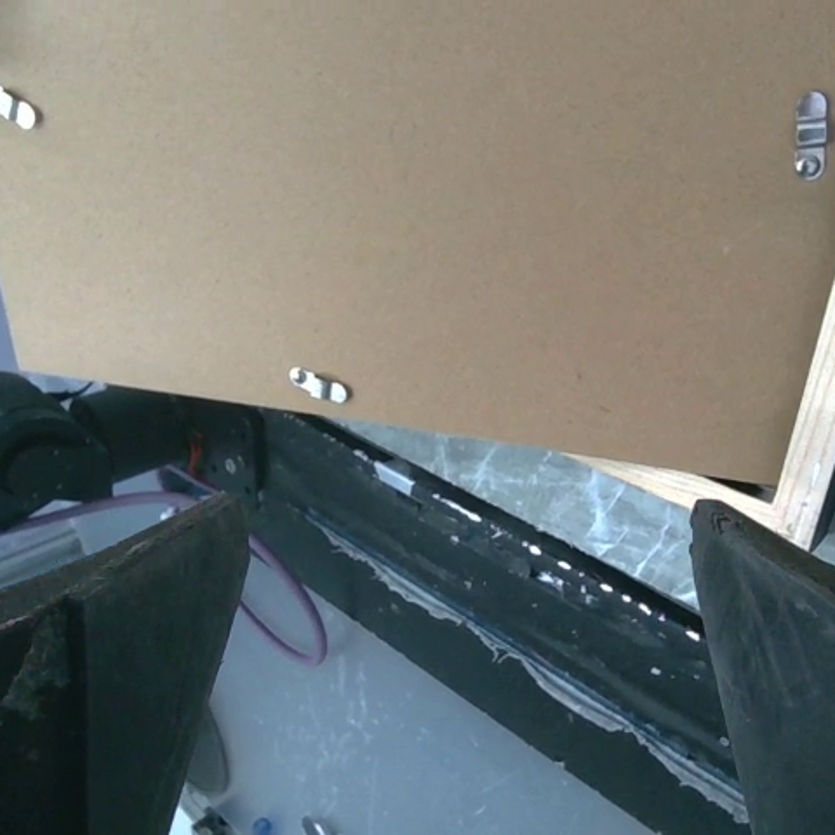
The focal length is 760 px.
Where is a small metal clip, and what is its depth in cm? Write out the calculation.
Location: (811, 113)
Edge pixels: (812, 91), (812, 180)
Span in pixels = 180 - 91 = 89 px
Real span ≈ 2.4 cm
Depth = focal length × real span / span in pixels = 760 × 2.4 / 89 = 20.5 cm
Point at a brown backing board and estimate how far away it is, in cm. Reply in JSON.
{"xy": [458, 204], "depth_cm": 24.5}
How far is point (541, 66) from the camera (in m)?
0.225
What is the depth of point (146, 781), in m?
0.105
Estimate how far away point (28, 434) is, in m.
0.426
